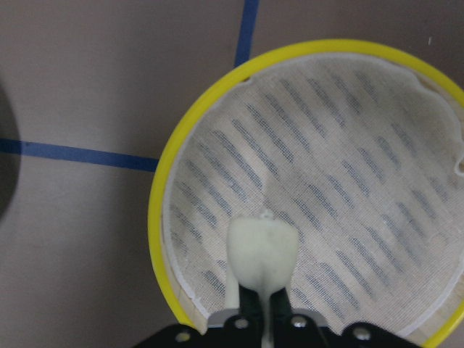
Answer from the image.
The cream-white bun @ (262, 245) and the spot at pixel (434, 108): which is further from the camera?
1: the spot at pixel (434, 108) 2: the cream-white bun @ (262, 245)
1: the spot at pixel (434, 108)
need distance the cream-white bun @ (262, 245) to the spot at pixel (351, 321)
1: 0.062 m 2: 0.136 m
2: 0.136 m
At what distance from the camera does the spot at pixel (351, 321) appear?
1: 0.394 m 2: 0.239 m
2: 0.239 m
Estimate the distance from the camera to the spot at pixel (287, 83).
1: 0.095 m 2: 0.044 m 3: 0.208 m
3: 0.208 m
